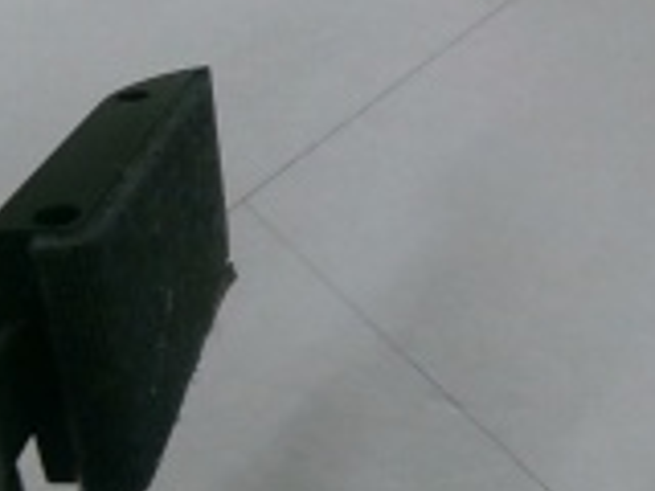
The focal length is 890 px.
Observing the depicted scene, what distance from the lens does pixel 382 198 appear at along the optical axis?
0.551 ft

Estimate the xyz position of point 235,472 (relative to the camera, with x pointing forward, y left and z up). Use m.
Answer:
(0.143, 0.014, -0.036)

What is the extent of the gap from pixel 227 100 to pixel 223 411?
6.4cm

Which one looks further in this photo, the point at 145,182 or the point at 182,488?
the point at 182,488

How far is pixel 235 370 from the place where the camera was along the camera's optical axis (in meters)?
0.15

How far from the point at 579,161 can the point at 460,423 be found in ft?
0.20

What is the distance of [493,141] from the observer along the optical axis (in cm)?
17.5

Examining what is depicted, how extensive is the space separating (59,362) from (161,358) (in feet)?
0.05

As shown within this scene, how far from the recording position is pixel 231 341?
0.15 m

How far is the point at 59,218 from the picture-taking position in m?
0.09

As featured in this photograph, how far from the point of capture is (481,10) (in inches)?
7.55

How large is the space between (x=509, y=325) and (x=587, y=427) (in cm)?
2.2

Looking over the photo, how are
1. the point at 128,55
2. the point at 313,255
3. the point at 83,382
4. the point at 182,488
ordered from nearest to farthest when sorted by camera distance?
the point at 83,382
the point at 182,488
the point at 313,255
the point at 128,55

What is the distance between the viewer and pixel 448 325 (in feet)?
0.51

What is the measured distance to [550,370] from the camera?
15.2 centimetres

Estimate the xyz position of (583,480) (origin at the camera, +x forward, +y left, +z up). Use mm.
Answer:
(142, -42, -38)

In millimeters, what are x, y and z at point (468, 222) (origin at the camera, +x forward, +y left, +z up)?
(166, -27, 4)

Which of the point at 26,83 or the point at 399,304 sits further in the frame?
the point at 26,83

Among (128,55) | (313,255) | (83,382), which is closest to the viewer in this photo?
(83,382)

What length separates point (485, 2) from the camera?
193 mm

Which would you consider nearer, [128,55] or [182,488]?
[182,488]

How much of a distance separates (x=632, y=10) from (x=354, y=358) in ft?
0.34

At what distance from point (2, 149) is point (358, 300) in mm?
73
